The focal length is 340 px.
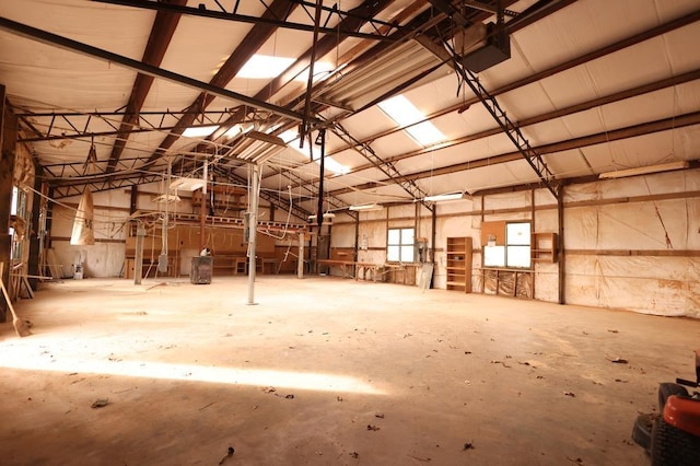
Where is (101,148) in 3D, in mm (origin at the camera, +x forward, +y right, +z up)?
(9453, -6976, 2376)

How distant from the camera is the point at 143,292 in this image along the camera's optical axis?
8.81 m

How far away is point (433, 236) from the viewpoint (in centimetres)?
1267

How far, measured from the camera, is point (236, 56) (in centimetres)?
498

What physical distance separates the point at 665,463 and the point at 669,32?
5.99 metres

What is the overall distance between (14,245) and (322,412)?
783 centimetres

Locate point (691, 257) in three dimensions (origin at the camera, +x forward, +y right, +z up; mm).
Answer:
(7254, 7353, -529)

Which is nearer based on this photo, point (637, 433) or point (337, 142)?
point (637, 433)

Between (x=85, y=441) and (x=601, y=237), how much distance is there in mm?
10306

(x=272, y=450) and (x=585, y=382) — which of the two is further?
(x=585, y=382)

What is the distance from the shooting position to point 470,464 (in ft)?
6.33

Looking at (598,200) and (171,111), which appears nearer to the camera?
(171,111)

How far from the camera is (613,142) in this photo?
727cm

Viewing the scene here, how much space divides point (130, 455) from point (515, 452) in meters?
2.26

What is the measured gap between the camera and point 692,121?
6020 millimetres

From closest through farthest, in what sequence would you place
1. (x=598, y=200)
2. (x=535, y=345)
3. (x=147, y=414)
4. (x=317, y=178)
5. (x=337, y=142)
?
1. (x=147, y=414)
2. (x=535, y=345)
3. (x=598, y=200)
4. (x=337, y=142)
5. (x=317, y=178)

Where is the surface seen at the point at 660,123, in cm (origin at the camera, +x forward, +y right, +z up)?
(637, 586, 208)

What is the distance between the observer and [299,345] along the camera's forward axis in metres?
4.27

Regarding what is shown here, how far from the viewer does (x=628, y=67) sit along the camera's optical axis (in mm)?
5488

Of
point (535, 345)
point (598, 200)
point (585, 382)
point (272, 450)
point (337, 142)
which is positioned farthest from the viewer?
point (337, 142)

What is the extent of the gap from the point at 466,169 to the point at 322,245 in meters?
10.3

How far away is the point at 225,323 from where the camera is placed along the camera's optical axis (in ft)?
17.7

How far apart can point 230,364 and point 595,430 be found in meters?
3.17
